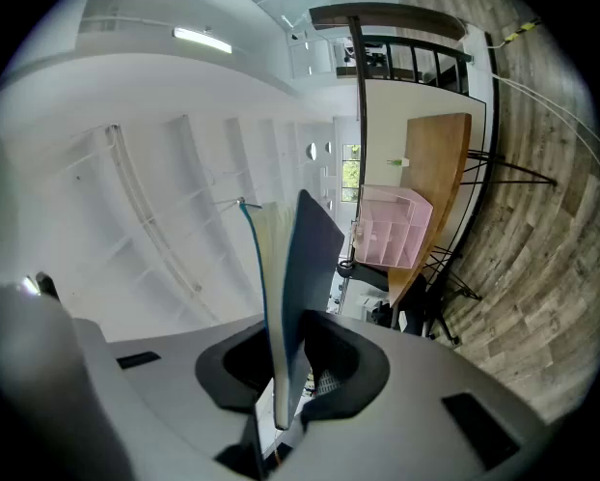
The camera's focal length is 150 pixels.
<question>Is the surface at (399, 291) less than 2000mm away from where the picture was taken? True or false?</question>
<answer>true</answer>
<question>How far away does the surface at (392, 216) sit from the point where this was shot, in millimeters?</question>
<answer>596mm</answer>
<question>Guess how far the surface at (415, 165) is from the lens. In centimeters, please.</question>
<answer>61.7cm</answer>
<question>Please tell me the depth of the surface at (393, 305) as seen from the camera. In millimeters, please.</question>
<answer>796mm</answer>
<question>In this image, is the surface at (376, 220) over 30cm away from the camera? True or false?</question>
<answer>true</answer>
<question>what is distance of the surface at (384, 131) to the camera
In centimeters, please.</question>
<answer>74.1cm</answer>
